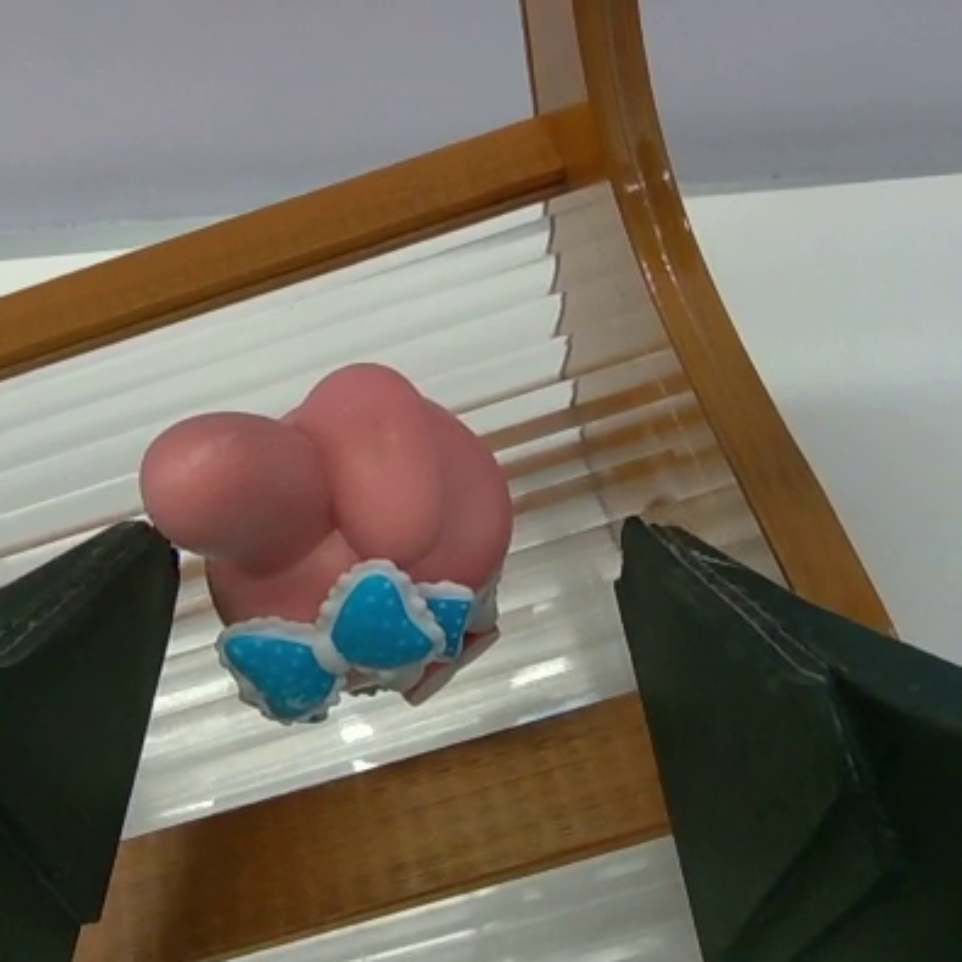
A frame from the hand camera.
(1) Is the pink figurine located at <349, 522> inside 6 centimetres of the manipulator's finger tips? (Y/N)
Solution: Y
